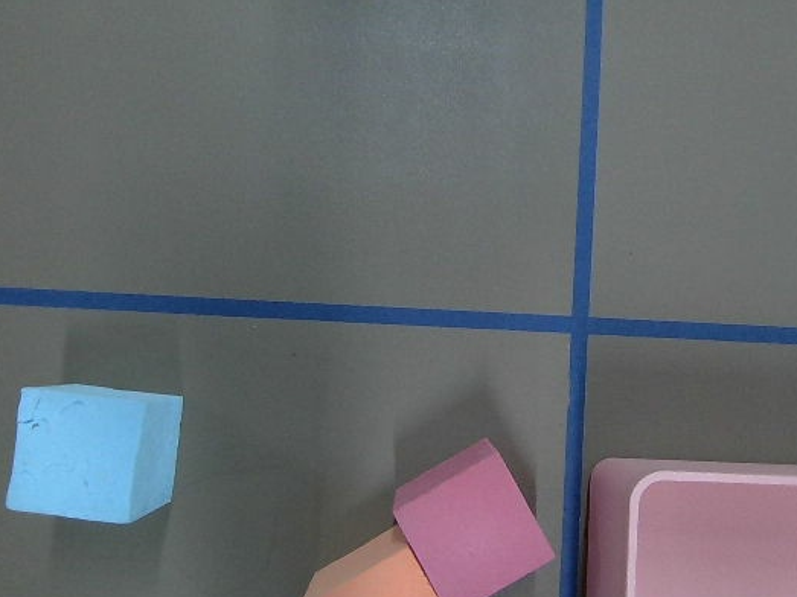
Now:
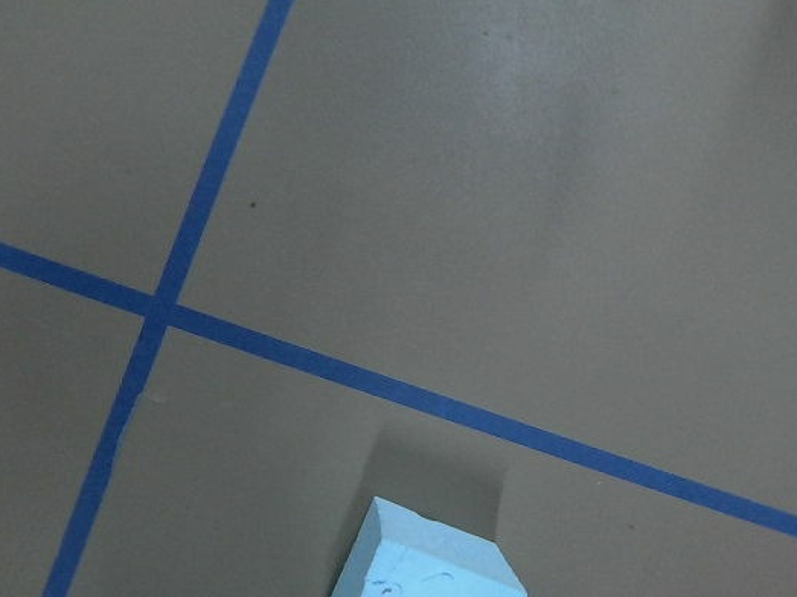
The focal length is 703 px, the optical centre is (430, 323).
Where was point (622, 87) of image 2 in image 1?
[182, 17]
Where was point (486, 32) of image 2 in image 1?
[64, 11]
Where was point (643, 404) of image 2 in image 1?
[273, 254]
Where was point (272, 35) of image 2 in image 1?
out of view
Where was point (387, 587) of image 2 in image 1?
[35, 423]
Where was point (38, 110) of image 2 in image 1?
out of view
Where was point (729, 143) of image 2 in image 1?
[281, 33]
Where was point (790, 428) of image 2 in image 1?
[404, 239]
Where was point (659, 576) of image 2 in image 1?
[328, 387]
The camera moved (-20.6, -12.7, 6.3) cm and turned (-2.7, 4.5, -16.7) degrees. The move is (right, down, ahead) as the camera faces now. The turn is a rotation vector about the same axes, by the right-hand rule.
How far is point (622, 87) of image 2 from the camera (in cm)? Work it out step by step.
In image 1: (182, 17)
Lens distortion: small
Without the rotation = (182, 17) rotated by (2.7, -4.5, 16.7) degrees = (222, -102)
Shift in x = 222 - 622 = -400 px
Pixels from centre = 222 - 430 = -208 px
Depth = (focal length * move right - pixels from centre * move ahead) / shift = (703 * (-20.6) - (-208) * 6.3) / (-400) = (-14481.8 - (-1310.4)) / (-400) = -13171.4 / (-400) = 32.9 cm
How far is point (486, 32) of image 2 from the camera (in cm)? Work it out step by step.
In image 1: (64, 11)
Lens distortion: small
Without the rotation = (64, 11) rotated by (2.7, -4.5, 16.7) degrees = (100, -151)
Shift in x = 100 - 486 = -386 px
Pixels from centre = 100 - 430 = -330 px
Depth = (focal length * move right - pixels from centre * move ahead) / shift = (703 * (-20.6) - (-330) * 6.3) / (-386) = (-14481.8 - (-2079)) / (-386) = -12402.8 / (-386) = 32.1 cm
